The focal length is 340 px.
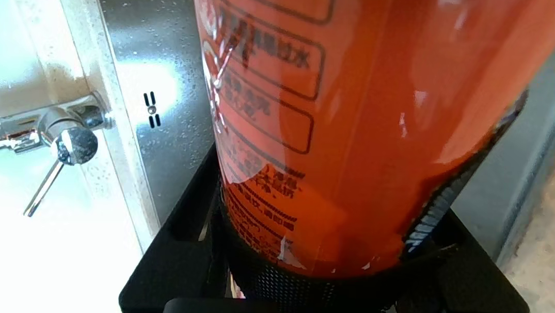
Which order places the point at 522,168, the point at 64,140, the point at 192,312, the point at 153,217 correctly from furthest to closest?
the point at 153,217
the point at 64,140
the point at 522,168
the point at 192,312

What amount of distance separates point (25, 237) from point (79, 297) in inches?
6.55

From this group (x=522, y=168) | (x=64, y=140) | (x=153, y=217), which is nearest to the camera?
(x=522, y=168)

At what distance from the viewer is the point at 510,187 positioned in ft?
0.963

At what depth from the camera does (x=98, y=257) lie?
0.585m

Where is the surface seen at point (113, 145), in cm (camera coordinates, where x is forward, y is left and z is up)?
(47.5, 23.1, 1.5)

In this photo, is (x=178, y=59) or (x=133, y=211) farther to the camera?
(x=133, y=211)

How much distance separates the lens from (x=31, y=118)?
1.239ft

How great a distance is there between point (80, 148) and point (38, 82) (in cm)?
12.7

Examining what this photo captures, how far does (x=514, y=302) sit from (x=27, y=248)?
2.007ft

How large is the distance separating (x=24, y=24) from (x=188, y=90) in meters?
0.198

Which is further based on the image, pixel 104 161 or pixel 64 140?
pixel 104 161

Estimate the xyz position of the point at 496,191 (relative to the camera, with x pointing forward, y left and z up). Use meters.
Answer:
(0.308, -0.200, -0.032)

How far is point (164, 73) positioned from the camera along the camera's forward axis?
42.0 centimetres

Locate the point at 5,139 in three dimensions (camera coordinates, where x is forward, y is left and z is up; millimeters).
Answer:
(365, 298, 18)

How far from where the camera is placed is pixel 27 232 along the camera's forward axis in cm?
48.8

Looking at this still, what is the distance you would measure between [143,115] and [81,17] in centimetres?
12.6

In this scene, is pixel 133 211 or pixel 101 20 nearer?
pixel 101 20

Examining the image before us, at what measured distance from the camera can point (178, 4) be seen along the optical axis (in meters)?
0.399

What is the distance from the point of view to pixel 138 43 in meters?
0.387

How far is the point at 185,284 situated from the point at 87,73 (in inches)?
17.64

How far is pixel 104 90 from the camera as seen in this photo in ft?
1.304

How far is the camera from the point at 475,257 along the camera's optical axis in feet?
0.255
